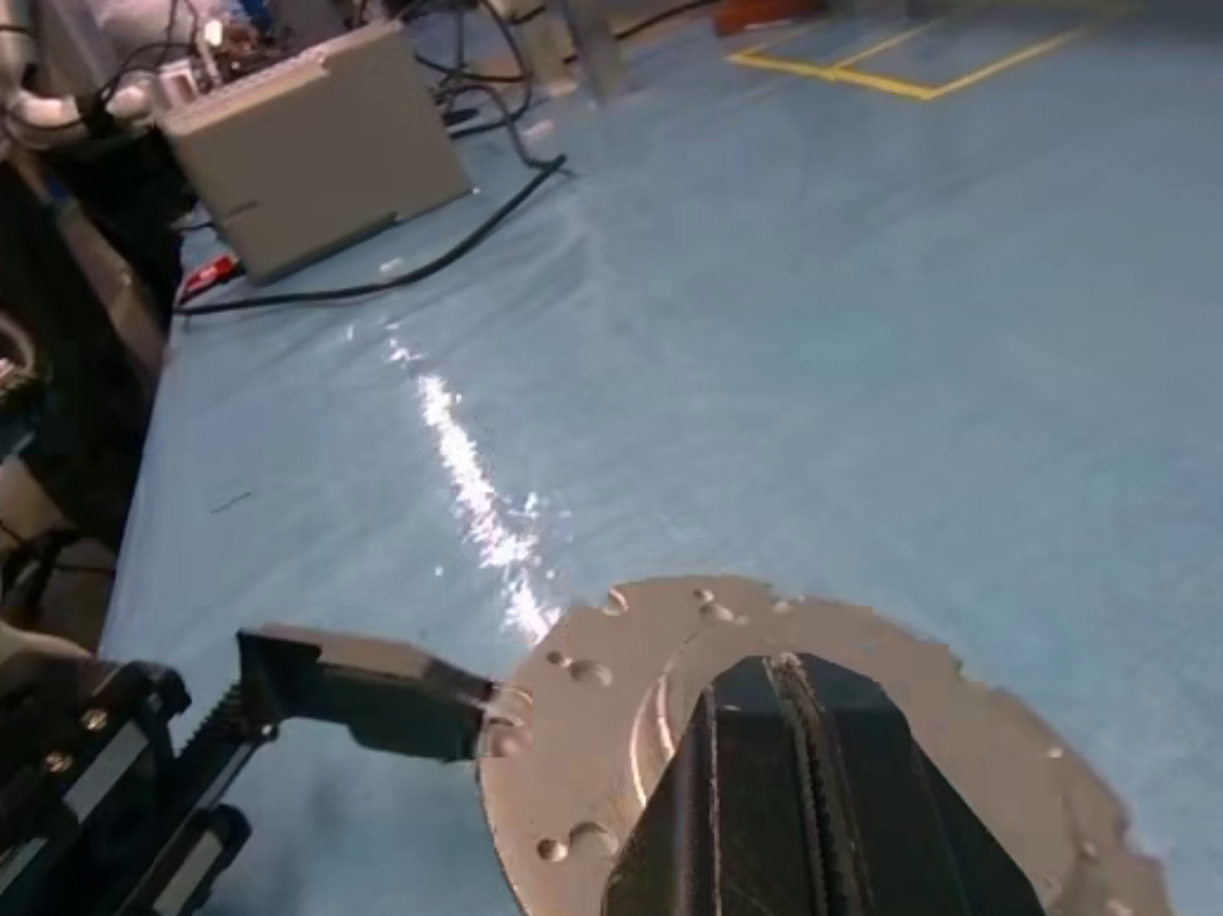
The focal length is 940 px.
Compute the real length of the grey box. 151 millimetres
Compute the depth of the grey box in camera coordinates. 556 millimetres
